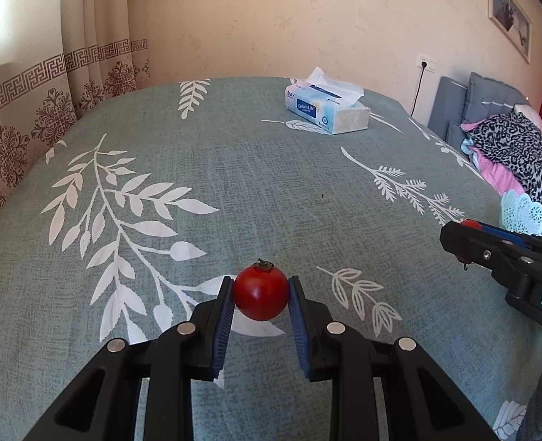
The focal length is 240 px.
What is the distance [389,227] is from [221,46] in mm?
1043

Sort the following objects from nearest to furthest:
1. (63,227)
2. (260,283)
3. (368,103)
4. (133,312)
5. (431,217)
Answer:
(260,283)
(133,312)
(63,227)
(431,217)
(368,103)

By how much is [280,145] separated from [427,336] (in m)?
0.260

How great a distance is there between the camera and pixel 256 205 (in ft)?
0.709

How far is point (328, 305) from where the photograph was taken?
15.2 centimetres

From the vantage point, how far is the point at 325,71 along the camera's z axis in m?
0.995

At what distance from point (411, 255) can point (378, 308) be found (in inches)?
2.71

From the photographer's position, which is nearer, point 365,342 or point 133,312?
point 365,342

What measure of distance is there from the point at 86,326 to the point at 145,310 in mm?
51

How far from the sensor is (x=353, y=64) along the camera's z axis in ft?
3.202

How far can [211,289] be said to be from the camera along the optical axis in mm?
155

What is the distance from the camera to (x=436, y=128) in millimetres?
1222

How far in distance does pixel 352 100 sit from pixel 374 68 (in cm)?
102.8

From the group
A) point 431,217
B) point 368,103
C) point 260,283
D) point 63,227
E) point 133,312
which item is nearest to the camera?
point 260,283

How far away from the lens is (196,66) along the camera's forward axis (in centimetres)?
86.6

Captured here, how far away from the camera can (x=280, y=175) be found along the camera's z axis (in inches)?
9.83

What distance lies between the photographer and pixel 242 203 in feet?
0.714

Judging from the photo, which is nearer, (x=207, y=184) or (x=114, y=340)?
(x=114, y=340)

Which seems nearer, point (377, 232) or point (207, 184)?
point (377, 232)

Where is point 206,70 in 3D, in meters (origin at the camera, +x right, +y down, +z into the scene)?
(-0.284, -0.679, 0.890)

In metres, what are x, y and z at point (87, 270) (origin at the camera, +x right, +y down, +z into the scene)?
(-0.147, 0.040, 0.146)

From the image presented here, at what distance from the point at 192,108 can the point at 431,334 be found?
445mm

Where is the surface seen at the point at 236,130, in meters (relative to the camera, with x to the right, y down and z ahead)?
(-0.047, -0.126, 0.312)
